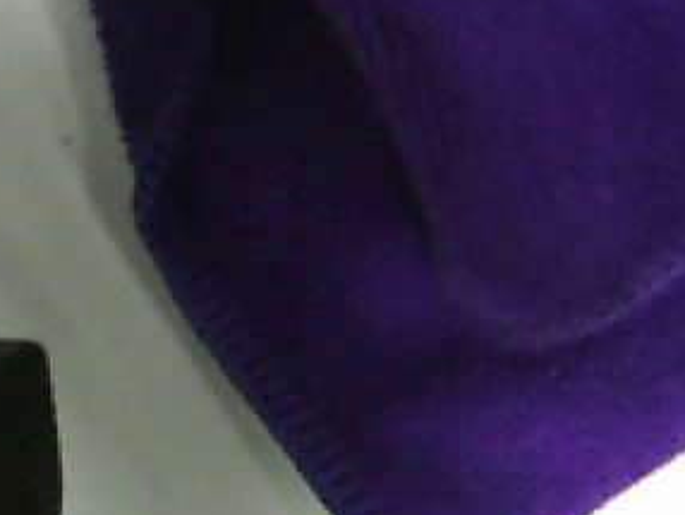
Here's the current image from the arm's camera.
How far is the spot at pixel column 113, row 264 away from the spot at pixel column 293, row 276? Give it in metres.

The distance is about 0.024 metres.

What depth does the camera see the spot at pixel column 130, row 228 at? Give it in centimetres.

The spot at pixel column 130, row 228 sits about 15.8 centimetres away.

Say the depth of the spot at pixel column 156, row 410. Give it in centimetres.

Approximately 16.8 centimetres.

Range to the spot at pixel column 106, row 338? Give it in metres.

0.163 metres, roughly.

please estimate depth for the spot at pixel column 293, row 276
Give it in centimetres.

It's about 15.6 centimetres away.

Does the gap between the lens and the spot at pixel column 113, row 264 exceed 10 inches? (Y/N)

N.

